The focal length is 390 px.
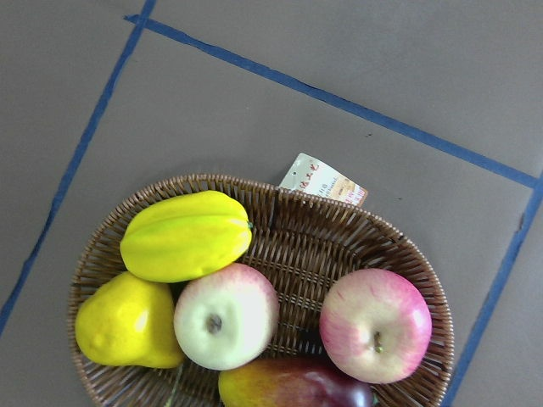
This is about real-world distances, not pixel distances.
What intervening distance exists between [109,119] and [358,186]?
0.243 m

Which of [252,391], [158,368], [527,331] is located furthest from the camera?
[527,331]

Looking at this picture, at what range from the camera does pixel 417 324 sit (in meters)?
0.269

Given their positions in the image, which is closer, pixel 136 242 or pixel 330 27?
pixel 136 242

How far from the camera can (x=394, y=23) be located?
362 mm

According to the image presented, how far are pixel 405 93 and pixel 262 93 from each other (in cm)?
13.1

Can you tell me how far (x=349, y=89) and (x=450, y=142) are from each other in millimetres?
104

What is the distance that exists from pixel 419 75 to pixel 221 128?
188 mm

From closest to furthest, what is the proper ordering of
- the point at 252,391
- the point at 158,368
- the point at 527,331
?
the point at 252,391 → the point at 158,368 → the point at 527,331

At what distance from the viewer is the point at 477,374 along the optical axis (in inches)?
13.57

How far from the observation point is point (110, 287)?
301 mm

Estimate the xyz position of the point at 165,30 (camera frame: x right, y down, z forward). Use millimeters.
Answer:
(-103, -163, 374)

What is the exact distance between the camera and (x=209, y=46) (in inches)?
14.61

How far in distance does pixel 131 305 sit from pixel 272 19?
0.281 metres

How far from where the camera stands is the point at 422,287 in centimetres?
31.5

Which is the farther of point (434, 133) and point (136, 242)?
point (434, 133)

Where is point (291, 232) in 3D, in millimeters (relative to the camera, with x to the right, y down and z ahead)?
(17, 27, 347)

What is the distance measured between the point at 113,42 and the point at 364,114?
0.816 feet

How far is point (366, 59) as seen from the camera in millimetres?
362

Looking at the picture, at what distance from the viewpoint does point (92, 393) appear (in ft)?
1.041

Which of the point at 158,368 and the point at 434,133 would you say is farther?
the point at 434,133

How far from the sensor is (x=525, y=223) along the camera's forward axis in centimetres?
34.8

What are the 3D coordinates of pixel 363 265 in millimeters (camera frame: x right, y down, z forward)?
(80, 56, 346)
